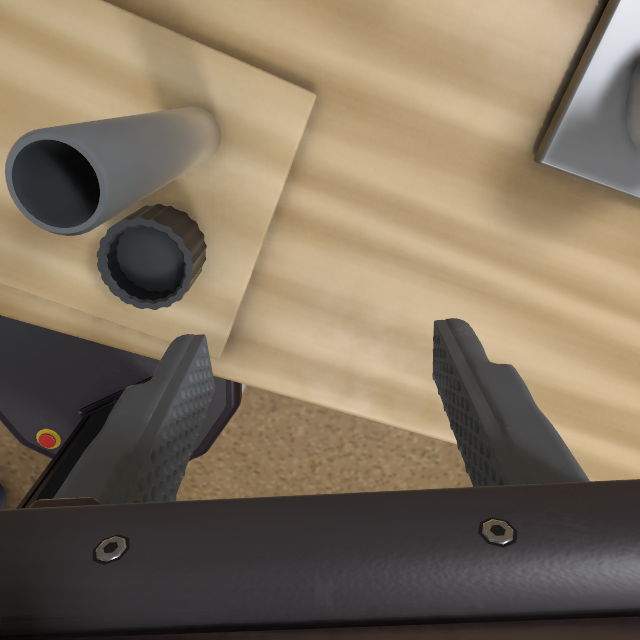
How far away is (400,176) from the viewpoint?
0.919 ft

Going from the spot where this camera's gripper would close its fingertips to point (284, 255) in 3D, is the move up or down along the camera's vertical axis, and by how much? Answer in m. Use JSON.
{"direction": "up", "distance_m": 0.048}

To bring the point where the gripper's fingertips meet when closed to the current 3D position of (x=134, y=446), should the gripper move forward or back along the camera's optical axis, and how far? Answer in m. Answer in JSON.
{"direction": "back", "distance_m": 0.053}

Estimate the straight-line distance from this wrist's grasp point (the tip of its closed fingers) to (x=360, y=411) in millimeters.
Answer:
186

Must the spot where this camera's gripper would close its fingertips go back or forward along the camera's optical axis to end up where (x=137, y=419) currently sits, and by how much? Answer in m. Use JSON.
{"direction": "back", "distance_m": 0.045}

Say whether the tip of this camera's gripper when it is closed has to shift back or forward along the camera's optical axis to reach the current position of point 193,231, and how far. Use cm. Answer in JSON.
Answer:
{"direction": "forward", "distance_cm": 10.9}

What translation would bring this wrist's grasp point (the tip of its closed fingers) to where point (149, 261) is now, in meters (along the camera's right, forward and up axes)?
(-0.089, 0.109, 0.041)

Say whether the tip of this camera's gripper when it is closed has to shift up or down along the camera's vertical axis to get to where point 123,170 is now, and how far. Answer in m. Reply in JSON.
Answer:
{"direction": "up", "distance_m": 0.050}

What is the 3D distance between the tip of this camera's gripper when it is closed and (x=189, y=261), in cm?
12.1

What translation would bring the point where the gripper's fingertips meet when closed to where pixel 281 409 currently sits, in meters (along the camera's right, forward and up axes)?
(-0.097, 1.151, -0.214)

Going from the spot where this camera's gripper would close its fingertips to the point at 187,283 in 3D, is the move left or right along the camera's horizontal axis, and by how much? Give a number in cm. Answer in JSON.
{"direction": "left", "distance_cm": 6.7}

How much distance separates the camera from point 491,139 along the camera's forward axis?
0.893 ft

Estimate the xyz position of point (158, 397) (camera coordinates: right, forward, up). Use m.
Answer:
(-0.039, 0.127, -0.019)

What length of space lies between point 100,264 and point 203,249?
5.2cm

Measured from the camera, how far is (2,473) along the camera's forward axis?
1.407 metres

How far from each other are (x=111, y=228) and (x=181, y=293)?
1.77 inches

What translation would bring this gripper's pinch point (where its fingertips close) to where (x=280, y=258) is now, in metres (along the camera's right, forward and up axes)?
(-0.023, 0.136, 0.046)

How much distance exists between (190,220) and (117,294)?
0.178 ft

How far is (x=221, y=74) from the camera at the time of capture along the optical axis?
0.829 ft

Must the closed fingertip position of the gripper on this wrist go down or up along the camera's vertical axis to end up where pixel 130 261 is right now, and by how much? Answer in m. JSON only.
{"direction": "up", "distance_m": 0.041}
